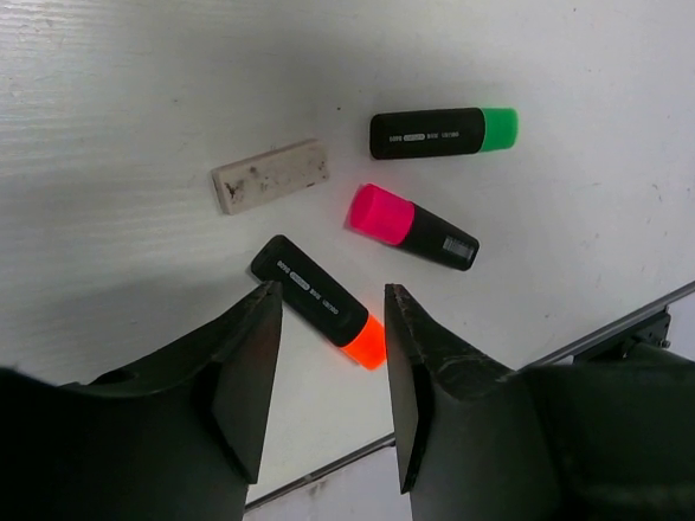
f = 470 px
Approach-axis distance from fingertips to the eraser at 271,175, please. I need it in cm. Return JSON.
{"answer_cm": 7.5}

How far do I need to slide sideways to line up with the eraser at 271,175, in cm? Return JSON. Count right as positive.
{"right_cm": -3.0}

